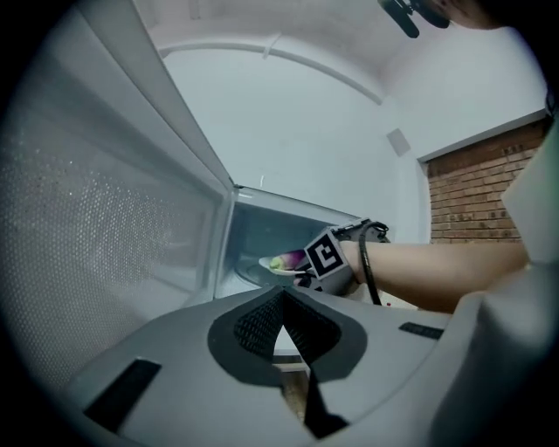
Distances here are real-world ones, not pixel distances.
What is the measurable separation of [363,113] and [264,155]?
102.3cm

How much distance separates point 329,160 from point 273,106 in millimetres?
474

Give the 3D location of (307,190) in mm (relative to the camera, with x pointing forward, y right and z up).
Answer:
(640, 135, 157)

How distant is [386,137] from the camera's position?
86.1 cm

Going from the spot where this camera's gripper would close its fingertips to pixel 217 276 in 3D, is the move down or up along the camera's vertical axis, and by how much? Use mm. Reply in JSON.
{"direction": "down", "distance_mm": 54}

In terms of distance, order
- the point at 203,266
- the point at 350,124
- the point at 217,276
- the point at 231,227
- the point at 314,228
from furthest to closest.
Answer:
the point at 350,124 → the point at 314,228 → the point at 231,227 → the point at 217,276 → the point at 203,266

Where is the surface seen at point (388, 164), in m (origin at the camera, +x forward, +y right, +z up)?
(0.821, 0.846, 0.456)

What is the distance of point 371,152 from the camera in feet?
2.574

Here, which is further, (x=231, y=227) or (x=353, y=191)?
(x=353, y=191)

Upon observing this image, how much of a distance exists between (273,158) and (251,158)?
109 mm

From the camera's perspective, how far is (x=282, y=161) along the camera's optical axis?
63.1 centimetres

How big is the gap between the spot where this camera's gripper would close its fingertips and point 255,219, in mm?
208

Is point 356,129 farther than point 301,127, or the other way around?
point 356,129

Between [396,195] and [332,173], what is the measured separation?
61.2 cm

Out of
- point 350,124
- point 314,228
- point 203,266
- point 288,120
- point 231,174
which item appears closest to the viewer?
point 203,266

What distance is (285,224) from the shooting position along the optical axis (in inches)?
12.15

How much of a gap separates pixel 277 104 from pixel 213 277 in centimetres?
94.7

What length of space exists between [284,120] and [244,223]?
2.274ft

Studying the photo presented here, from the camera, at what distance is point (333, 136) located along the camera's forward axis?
71.5 cm

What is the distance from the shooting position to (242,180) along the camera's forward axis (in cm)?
58.4

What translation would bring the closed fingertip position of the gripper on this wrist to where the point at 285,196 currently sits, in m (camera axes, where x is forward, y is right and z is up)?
(0.156, 0.001, 0.105)

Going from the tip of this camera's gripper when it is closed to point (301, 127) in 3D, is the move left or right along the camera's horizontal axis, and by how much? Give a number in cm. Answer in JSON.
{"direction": "right", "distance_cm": 11.5}

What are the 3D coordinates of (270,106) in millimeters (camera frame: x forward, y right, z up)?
(644, -64, 705)

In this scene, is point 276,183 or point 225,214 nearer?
point 225,214

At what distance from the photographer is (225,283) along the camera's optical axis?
0.845 ft

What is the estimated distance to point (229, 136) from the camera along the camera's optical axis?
0.585 meters

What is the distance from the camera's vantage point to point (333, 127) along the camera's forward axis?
0.724 m
